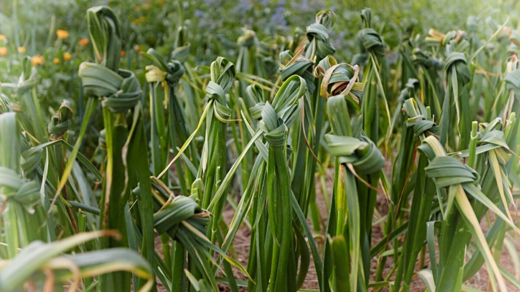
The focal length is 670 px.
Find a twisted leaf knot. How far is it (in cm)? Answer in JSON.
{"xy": [111, 85], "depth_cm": 80.6}
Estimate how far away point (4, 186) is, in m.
0.831
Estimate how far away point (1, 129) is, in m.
0.848
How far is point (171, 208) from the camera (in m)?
0.901
